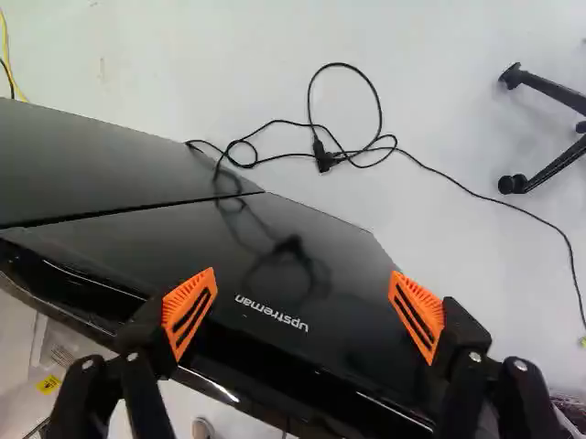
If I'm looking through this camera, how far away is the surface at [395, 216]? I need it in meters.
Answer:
0.891
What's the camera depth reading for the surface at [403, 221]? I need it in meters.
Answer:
0.891
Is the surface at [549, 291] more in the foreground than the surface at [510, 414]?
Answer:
No.
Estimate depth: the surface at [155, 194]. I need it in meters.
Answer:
0.368
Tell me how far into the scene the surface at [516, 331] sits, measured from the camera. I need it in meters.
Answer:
0.908
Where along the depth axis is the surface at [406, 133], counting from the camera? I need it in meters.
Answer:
0.825
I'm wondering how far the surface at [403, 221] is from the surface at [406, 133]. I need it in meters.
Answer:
0.342
